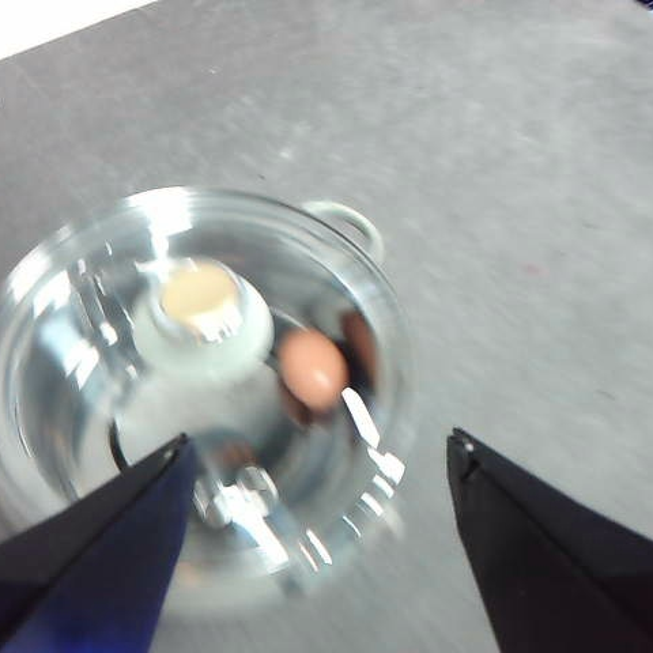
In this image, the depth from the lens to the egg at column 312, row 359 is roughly 16 in.
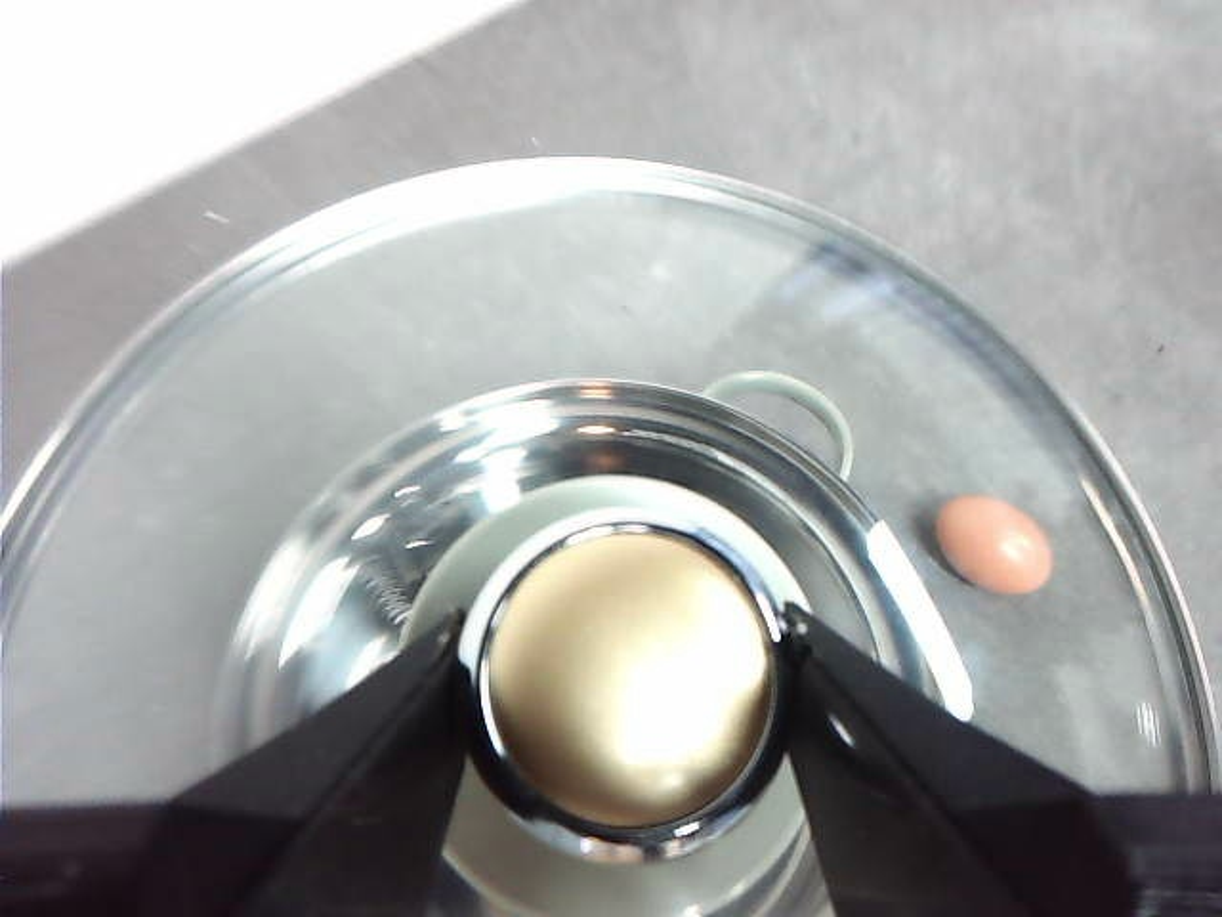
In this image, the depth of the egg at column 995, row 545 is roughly 17 in.
